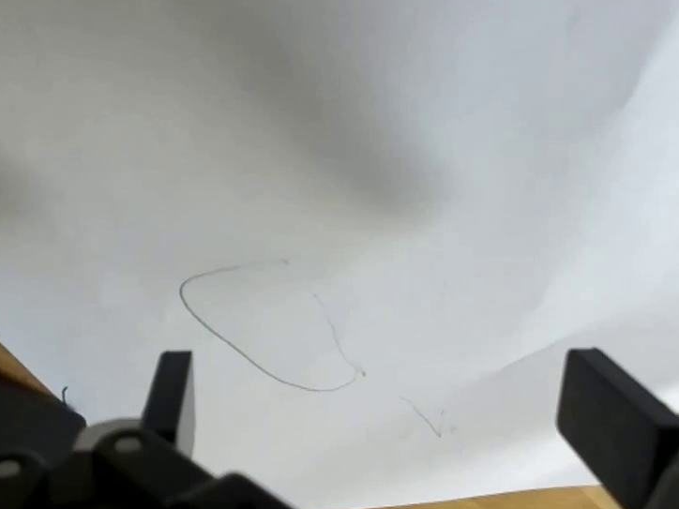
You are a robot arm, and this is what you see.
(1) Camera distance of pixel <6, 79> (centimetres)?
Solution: Its depth is about 13.3cm.
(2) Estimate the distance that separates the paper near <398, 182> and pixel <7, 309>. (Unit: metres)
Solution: Roughly 0.116m in a straight line.
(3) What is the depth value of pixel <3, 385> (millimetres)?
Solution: The camera is 209mm from pixel <3, 385>.
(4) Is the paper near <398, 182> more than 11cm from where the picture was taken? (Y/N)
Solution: Y
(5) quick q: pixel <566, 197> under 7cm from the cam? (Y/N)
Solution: N
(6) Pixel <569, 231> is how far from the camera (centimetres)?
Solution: Approximately 17.8cm.
